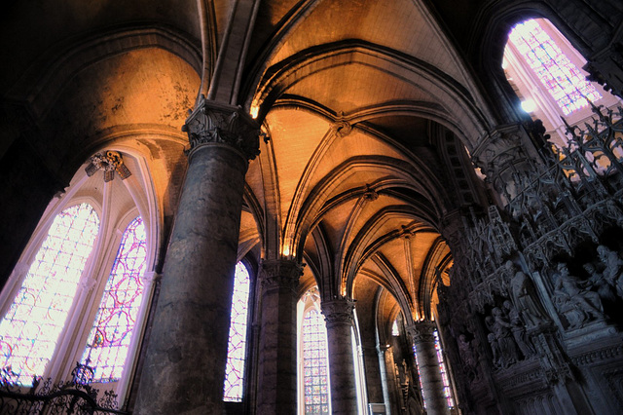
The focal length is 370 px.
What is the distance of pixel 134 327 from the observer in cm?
973

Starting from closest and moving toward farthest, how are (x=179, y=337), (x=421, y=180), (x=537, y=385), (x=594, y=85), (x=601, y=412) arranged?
(x=179, y=337)
(x=601, y=412)
(x=537, y=385)
(x=421, y=180)
(x=594, y=85)

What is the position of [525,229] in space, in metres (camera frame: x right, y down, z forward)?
(3.17, 0.33, 5.51)

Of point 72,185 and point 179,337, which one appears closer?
point 179,337

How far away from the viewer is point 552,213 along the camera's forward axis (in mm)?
4988

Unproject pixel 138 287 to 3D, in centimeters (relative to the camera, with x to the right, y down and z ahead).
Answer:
(-587, 273, 1261)

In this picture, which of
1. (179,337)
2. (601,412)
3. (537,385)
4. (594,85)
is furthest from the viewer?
(594,85)

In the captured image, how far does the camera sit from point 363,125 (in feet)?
34.5

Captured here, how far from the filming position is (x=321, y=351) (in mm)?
19500

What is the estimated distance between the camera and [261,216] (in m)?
10.6

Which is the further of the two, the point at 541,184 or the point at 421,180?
the point at 421,180

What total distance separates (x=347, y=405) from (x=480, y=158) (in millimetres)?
8132

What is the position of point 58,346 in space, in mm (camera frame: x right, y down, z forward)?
(-7619, 4184, 11195)

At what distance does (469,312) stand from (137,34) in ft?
26.7

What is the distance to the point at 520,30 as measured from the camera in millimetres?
16766

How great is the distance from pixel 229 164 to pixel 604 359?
4.97m

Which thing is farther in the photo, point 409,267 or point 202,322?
point 409,267

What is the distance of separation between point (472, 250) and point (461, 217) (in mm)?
2279

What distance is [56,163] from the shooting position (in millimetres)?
6680

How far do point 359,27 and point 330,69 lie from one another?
113cm

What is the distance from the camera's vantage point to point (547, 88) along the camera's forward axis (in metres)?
15.4

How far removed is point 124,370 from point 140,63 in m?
7.30

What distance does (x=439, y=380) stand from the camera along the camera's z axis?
545 inches
